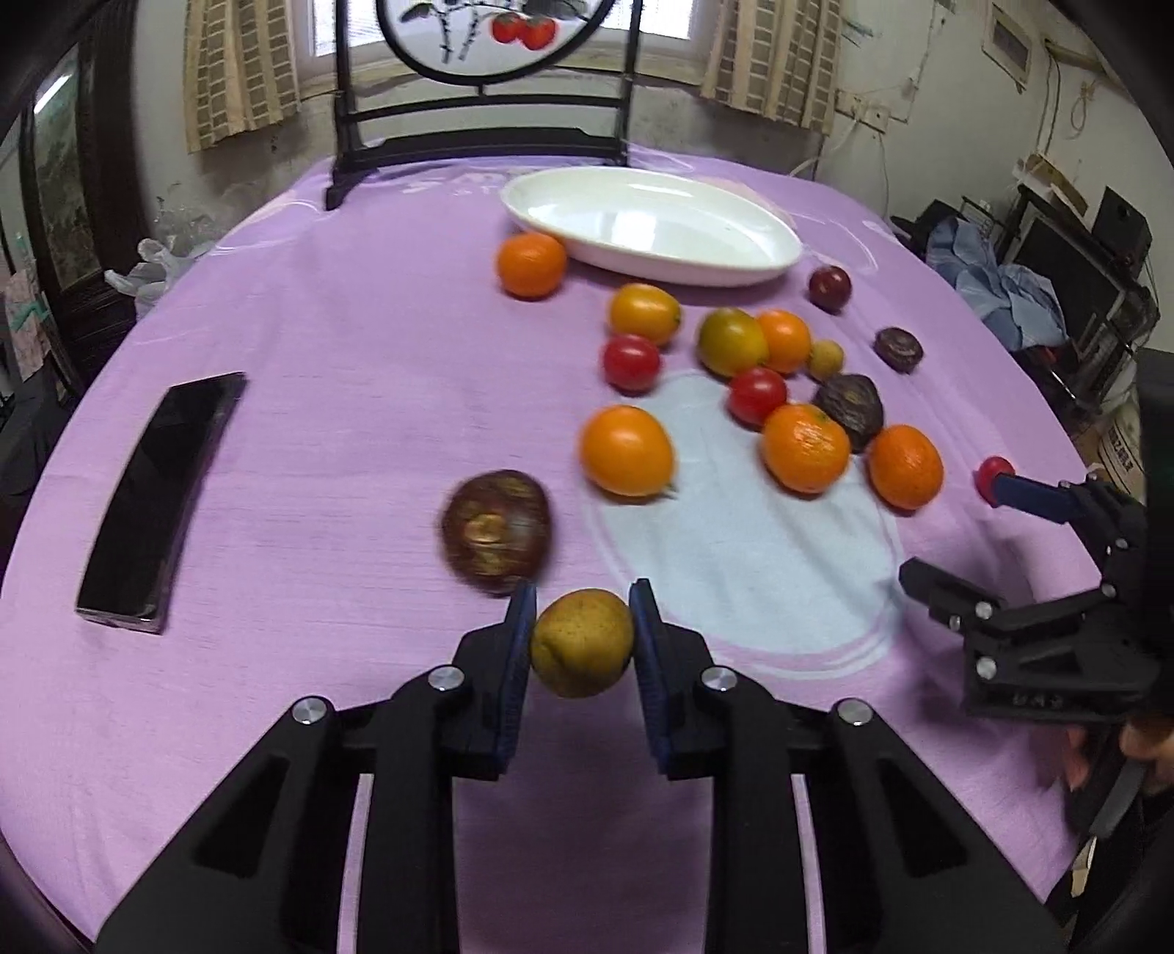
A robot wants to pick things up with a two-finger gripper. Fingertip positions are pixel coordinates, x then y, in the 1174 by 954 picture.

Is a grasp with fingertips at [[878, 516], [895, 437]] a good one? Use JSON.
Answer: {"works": true}

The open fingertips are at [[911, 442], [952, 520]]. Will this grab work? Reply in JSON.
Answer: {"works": false, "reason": "slips"}

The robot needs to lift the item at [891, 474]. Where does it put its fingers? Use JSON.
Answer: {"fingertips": [[847, 447], [944, 500]]}

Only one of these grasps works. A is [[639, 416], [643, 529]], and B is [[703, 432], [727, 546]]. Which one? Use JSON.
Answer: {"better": "A", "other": "misses"}

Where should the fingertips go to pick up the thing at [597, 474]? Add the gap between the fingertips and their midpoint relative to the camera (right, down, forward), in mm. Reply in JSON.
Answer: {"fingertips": [[610, 401], [635, 550]], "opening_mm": 77, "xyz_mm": [17, -7, 184]}

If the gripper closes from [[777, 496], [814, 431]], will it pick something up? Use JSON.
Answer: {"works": true}

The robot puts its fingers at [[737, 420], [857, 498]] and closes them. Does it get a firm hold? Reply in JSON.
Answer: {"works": true}

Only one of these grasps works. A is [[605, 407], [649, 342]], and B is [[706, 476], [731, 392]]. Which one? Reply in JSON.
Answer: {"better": "A", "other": "misses"}

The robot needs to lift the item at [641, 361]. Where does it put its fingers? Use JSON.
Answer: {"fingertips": [[570, 359], [689, 390]]}

